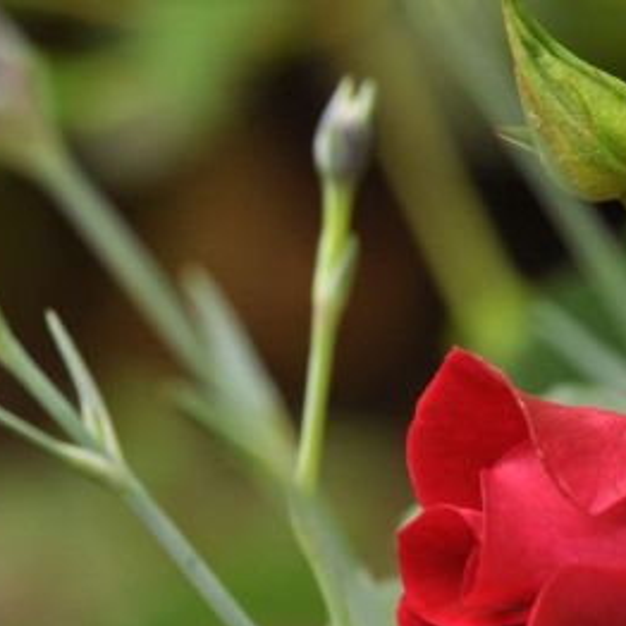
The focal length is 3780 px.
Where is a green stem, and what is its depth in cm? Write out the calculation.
Location: (326, 326)
Opposite edges: (307, 491), (340, 185)
Apparent size = √((340 − 307)² + (491 − 185)²) = 308 px
True size ≈ 2.8 cm
Distance = focal length × true size / apparent size = 3780 × 2.8 / 308 = 34.4 cm
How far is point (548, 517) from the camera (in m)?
0.326
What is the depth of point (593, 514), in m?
0.329
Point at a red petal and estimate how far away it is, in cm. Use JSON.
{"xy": [624, 536], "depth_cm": 32.9}
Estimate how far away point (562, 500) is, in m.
0.327
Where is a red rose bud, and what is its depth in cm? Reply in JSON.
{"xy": [565, 543], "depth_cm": 32.6}
